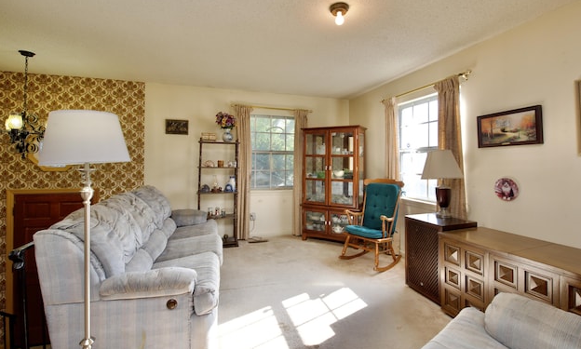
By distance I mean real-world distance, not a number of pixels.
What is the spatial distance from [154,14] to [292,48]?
1.36 metres

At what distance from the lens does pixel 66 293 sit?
60.2 inches

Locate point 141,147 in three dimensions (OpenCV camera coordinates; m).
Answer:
(-2.30, -0.42, 4.24)

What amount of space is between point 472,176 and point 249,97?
352cm

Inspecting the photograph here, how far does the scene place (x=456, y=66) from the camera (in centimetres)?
307

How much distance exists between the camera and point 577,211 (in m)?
2.09

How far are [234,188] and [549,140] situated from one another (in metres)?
3.73

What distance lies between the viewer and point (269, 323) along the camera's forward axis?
86.8 inches

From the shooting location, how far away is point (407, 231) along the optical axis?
290 centimetres

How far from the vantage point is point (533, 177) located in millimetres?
2367

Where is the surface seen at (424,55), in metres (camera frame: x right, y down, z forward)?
(1.54, -1.37, 3.17)

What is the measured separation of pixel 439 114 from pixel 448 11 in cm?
118

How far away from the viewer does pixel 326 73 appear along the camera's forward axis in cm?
384

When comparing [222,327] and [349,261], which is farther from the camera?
[349,261]

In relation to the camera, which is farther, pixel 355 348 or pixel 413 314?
pixel 413 314

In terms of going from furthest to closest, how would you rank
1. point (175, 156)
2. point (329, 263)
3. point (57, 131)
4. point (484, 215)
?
point (175, 156) > point (329, 263) > point (484, 215) > point (57, 131)

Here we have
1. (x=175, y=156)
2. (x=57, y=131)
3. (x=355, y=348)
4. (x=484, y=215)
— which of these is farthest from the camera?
(x=175, y=156)

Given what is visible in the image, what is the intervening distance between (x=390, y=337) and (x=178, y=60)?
11.8 ft

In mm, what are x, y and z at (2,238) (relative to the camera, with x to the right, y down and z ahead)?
(-3926, 874, 3720)

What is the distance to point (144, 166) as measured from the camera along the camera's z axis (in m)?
4.27

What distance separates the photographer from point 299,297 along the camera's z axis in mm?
2633

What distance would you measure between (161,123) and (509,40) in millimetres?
4472

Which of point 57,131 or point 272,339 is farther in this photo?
point 272,339
